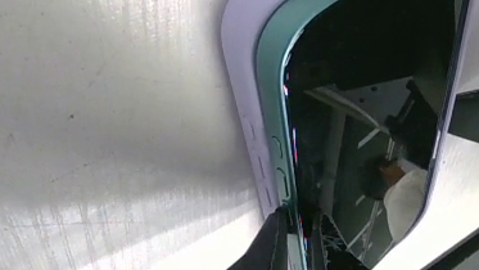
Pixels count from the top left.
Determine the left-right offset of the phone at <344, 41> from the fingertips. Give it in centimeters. 1.2 cm right
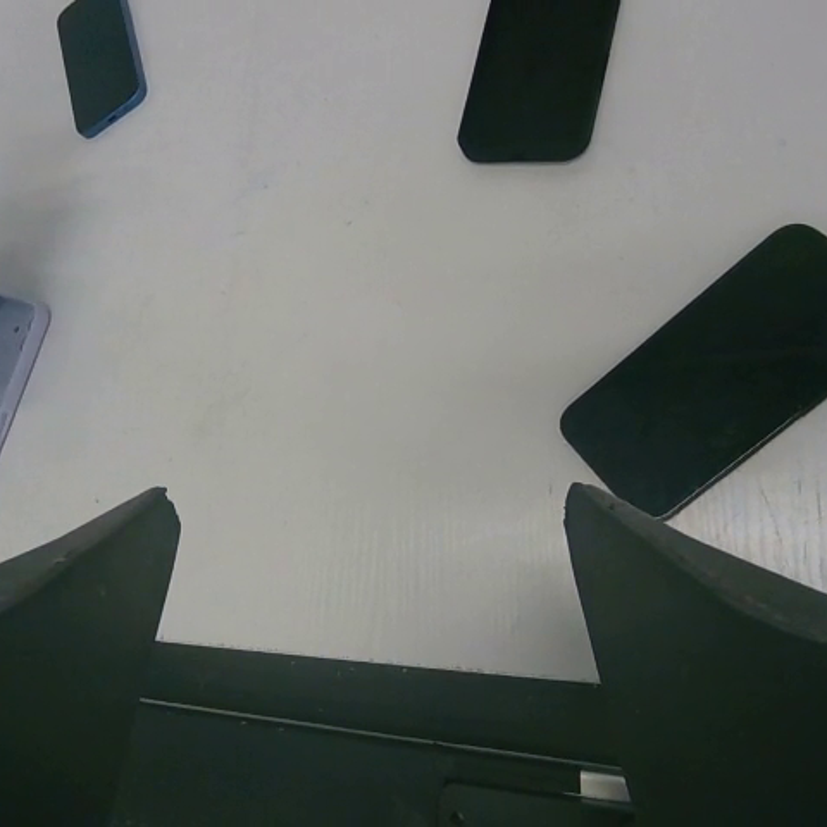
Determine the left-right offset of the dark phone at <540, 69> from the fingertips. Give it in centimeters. 9.9 cm right
